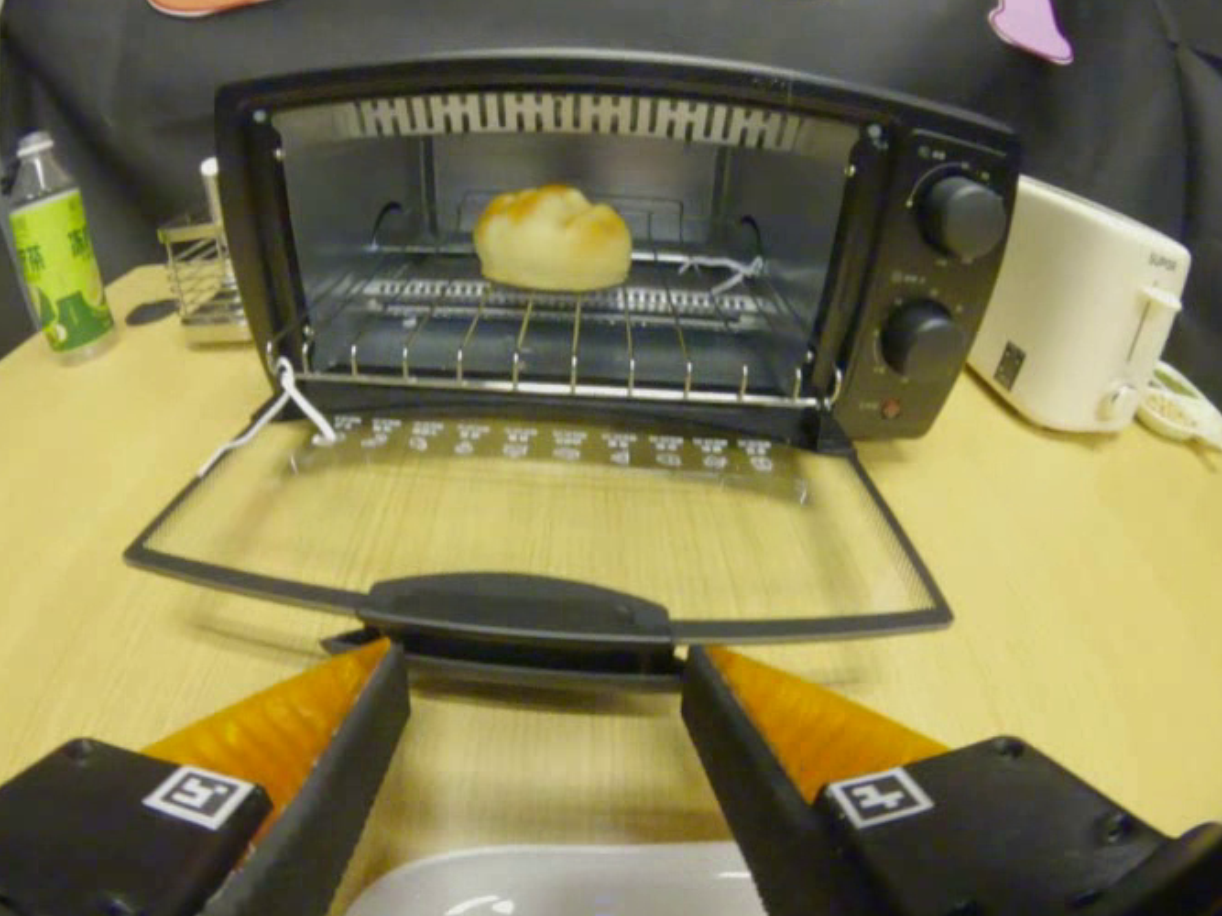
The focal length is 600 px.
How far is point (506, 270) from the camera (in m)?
0.25
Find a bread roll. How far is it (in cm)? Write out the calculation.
Location: (548, 237)
Opposite edges: (473, 237), (631, 237)
Span in the image = 631 - 473 = 158 px
True span: about 6.9 cm
Distance from the camera = focal length * true span / span in the image = 600 * 6.9 / 158 = 26.2 cm
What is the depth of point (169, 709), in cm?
14.6
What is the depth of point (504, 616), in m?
0.14
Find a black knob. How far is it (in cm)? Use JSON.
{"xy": [964, 215], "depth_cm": 17.6}
